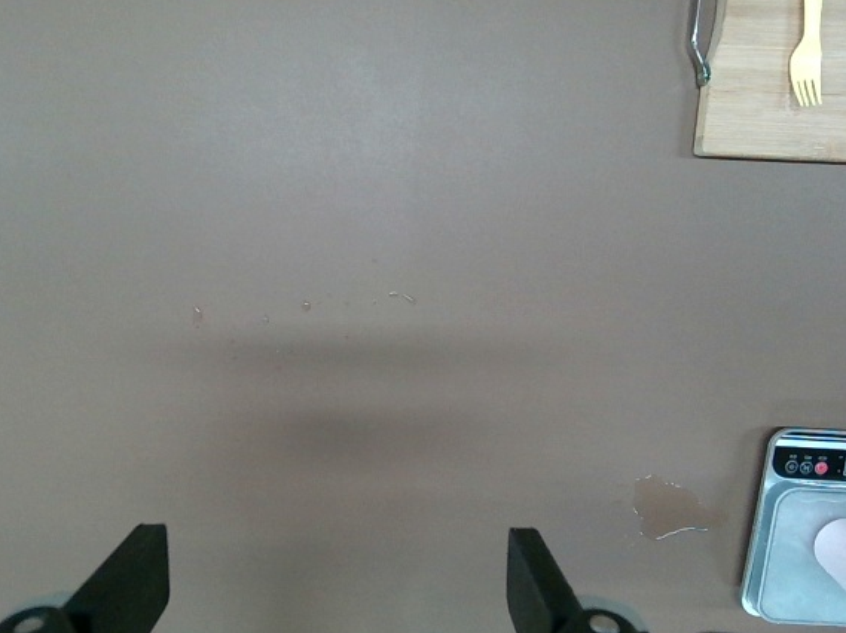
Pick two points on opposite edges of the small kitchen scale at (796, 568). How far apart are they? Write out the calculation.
Physical size ≈ 19.8 cm
Opposite edges: (794, 428), (794, 623)
Size in the image = 623 - 428 = 195 px
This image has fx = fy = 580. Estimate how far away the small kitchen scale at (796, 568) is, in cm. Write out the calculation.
Distance = focal length * physical size / size in the image = 580 * 19.8 / 195 = 58.9 cm
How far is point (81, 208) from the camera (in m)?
0.527
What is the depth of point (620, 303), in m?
0.545
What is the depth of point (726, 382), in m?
0.559
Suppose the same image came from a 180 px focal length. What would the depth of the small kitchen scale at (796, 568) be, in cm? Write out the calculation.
Distance = focal length * physical size / size in the image = 180 * 19.8 / 195 = 18.3 cm
